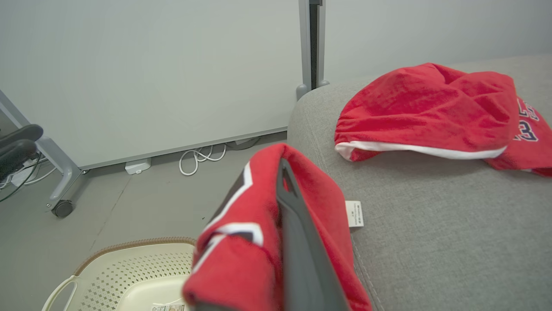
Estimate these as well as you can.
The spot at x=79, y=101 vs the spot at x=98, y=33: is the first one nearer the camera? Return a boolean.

False

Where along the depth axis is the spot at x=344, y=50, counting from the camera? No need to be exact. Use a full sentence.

The depth of the spot at x=344, y=50 is 66 cm.

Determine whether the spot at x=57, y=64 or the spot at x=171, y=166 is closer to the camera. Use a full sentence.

Between the spot at x=57, y=64 and the spot at x=171, y=166, the one that comes first in depth is the spot at x=57, y=64.

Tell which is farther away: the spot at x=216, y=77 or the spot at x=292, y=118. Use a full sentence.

Of the two, the spot at x=216, y=77 and the spot at x=292, y=118, the farther is the spot at x=216, y=77.

